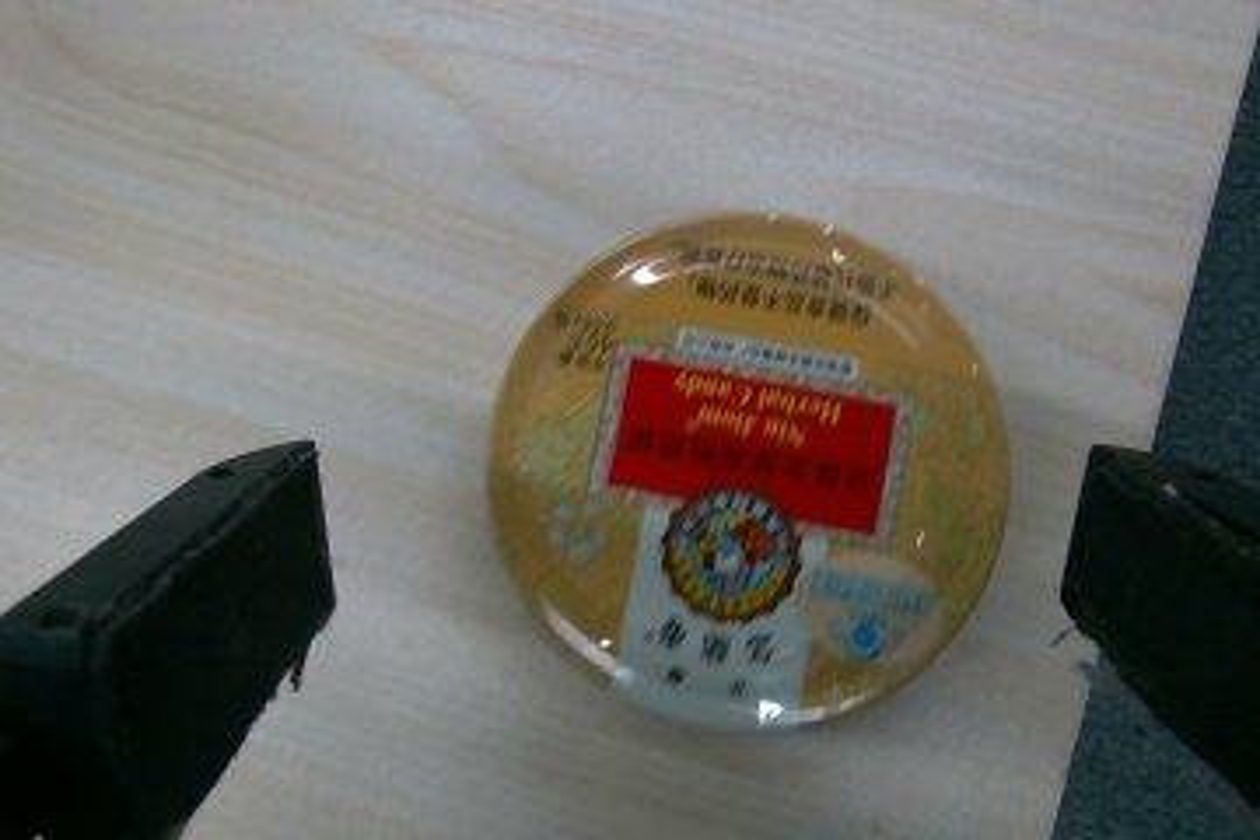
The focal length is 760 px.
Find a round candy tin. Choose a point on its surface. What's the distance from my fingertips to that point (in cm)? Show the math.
Where the fingertips would meet: at (688, 463), depth ≈ 11.2 cm
Round candy tin: at (750, 463), depth ≈ 10.1 cm
Ahead = object depth - fingertip depth = 10.1 - 11.2 = -1.1 cm
Right of the fingertips ≈ 0.7 cm
Down from the fingertips ≈ -0.1 cm
Total distance = √(ahead² + right² + down²) = √((-1.1)² + 0.7² + (-0.1)²) = 1.3 cm
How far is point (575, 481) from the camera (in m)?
0.104
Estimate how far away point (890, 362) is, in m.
0.100
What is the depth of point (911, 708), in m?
0.124
